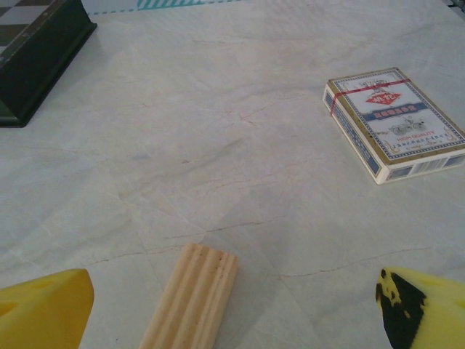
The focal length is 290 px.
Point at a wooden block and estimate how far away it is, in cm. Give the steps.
Position in the image: (186, 320)
Endpoints: (163, 294), (222, 313)
Size in the image = √((222 - 163)² + (313 - 294)²) = 62 px
Real size ≈ 3.0 cm
Distance = focal length × real size / size in the image = 290 × 3.0 / 62 = 14.0 cm
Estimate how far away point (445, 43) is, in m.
0.274
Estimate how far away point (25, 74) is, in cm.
24.6
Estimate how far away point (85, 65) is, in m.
0.296
